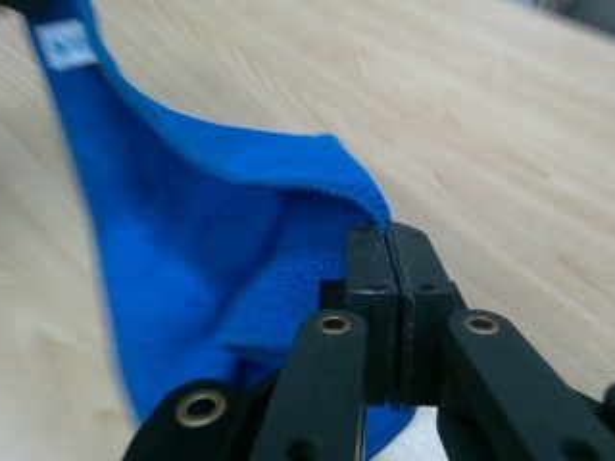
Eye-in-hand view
**Question:** Let me know how far beyond the white label at (x=66, y=47) pixel (x=604, y=89) sits along the viewing direction.
**Answer:** Something like 9.3 cm.

**Question:** At what distance from the camera does pixel (x=337, y=24) appear?
**Answer:** Somewhere near 38.3 cm.

**Question:** Which one is more distant from the lens: the cloth at (x=198, y=250) or pixel (x=514, y=93)?
**Answer:** Pixel (x=514, y=93) lies farther out.

**Question:** Which is closest to the camera between pixel (x=31, y=260) and pixel (x=414, y=45)?
**Answer:** That's pixel (x=31, y=260).

**Question:** From the camera, how far is pixel (x=68, y=208)?
**Answer:** Roughly 27.9 cm from the viewpoint.

